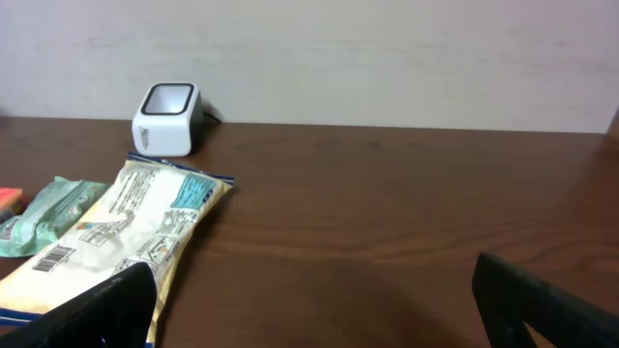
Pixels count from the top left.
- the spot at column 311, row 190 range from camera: 42.7 cm
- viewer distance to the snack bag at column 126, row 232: 29.7 cm
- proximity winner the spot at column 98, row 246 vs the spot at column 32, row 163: the spot at column 98, row 246
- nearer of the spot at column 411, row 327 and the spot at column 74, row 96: the spot at column 411, row 327
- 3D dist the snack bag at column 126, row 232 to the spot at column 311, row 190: 22.4 cm
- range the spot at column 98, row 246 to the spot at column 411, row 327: 27.9 cm
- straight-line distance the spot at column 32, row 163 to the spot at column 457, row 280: 61.2 cm
